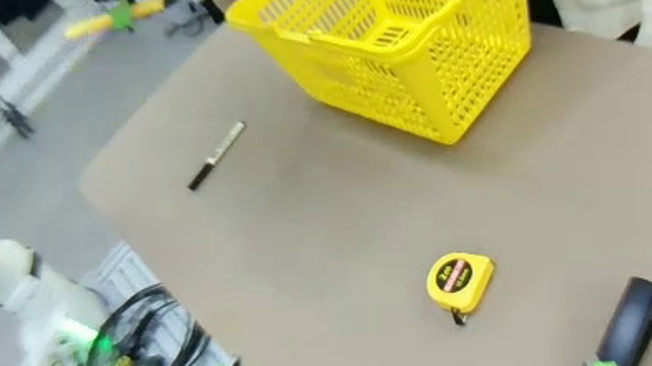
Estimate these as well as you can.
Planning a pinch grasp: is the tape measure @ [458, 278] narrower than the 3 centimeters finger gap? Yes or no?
no

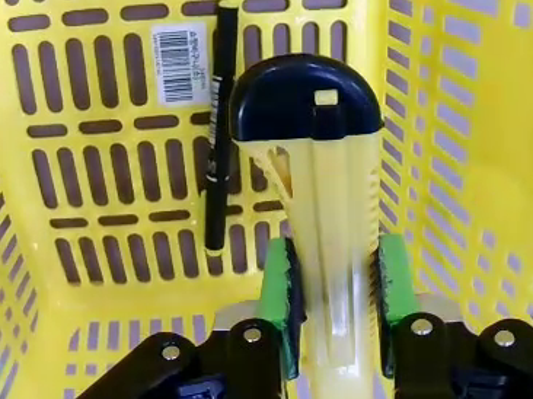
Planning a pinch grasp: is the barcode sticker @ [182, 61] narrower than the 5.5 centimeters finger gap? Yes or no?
yes

